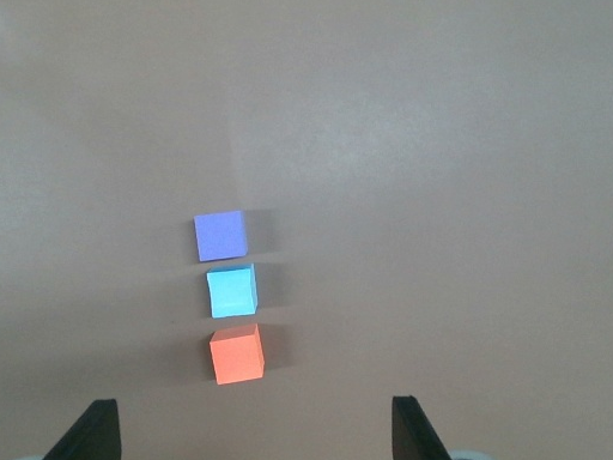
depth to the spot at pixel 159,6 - 25.1 in
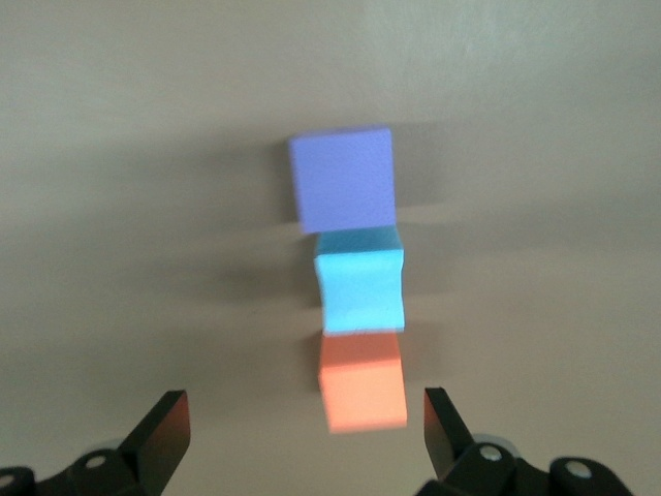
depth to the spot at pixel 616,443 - 15.7 in
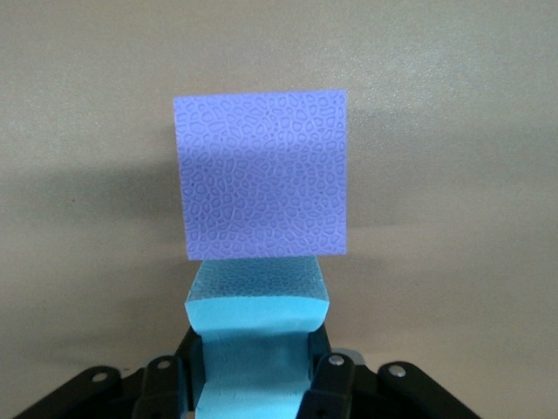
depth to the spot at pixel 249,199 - 4.7 in
